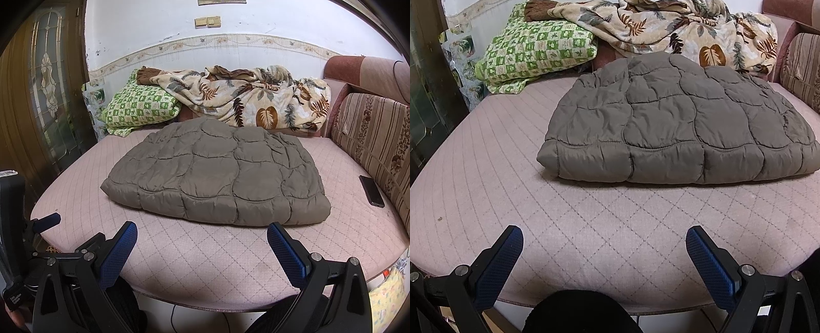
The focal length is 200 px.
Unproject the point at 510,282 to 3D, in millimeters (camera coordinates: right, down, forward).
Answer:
(-135, 152, 202)

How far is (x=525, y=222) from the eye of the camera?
0.856 ft

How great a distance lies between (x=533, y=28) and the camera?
1.951 ft

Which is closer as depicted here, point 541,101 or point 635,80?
point 635,80

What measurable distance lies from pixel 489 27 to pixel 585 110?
108.0 cm

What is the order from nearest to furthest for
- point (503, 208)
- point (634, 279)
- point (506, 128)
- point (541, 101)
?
point (634, 279), point (503, 208), point (506, 128), point (541, 101)

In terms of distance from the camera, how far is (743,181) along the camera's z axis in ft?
0.854

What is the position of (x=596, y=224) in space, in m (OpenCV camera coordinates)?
(-0.024, 0.077, 0.254)

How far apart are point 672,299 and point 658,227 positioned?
0.096 metres

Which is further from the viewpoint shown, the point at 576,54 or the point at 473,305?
the point at 576,54

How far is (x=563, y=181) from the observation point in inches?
12.36

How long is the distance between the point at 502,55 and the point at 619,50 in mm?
460

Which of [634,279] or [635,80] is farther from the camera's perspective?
[635,80]

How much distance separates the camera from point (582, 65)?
73.4 centimetres

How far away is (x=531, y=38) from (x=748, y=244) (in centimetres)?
84.5

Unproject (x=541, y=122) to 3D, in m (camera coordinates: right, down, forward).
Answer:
(-0.190, -0.117, 0.488)

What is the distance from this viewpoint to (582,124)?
28.7cm

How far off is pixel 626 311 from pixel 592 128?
244 millimetres

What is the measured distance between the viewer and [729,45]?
58.5 centimetres

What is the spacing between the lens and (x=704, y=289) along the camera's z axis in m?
0.188

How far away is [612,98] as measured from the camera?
33.1 centimetres

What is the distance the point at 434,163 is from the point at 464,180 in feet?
0.814

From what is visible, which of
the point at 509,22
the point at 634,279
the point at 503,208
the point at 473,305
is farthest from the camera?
the point at 509,22
